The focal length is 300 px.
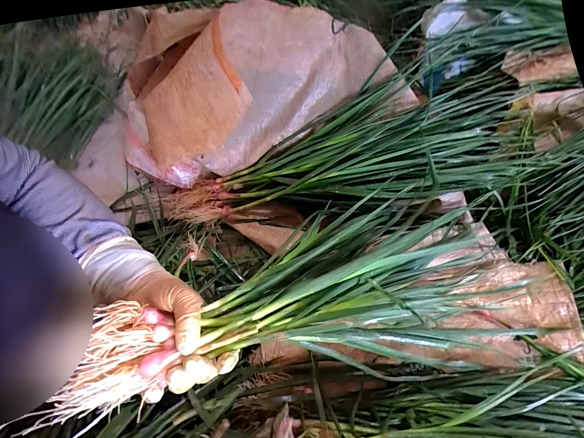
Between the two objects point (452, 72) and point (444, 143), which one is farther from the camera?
point (452, 72)

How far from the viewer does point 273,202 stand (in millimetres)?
599

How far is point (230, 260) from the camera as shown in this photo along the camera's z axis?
569 mm

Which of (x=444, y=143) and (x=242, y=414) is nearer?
(x=242, y=414)

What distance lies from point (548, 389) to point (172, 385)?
55.8cm

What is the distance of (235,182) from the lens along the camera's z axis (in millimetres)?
610

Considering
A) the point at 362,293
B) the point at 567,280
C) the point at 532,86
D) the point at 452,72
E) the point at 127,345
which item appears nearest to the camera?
the point at 127,345

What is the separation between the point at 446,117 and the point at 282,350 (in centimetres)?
52.0

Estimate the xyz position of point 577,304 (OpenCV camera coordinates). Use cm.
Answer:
(48.0, 14.4, 49.9)

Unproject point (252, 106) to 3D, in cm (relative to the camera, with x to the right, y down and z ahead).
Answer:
(-7.4, -21.1, 55.9)

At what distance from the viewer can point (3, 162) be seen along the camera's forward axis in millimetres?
261

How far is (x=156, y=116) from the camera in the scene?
17.91 inches

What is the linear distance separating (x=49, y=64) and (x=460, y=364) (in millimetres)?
1005

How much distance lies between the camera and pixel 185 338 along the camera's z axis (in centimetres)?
25.2

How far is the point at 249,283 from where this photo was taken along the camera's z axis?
32.3cm

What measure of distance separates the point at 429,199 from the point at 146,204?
539 mm

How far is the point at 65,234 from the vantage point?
30.0 cm

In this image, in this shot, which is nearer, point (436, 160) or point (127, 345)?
point (127, 345)

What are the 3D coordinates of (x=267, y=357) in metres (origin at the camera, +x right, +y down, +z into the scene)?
(-0.038, 0.218, 0.468)

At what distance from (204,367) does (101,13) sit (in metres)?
1.071

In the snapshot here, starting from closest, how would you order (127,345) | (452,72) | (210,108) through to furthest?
1. (127,345)
2. (210,108)
3. (452,72)

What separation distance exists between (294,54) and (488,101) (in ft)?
1.290

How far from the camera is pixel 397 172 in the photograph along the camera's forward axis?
54.4cm
